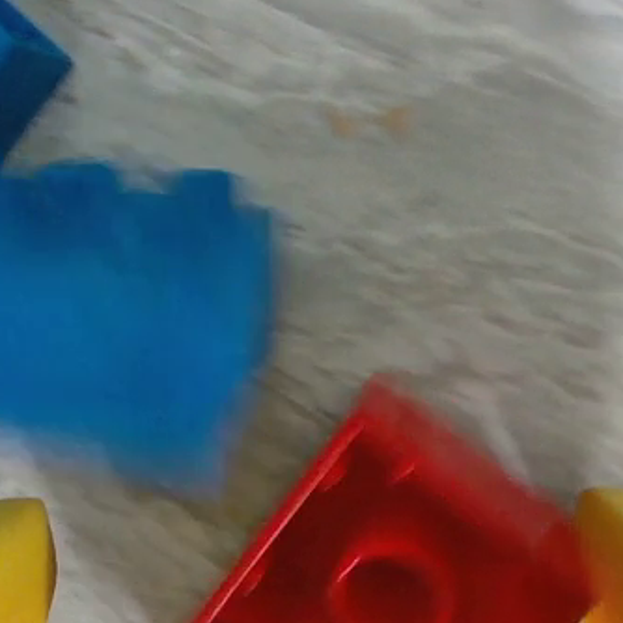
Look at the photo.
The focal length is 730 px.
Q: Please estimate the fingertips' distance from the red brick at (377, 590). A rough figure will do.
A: around 1 centimetre
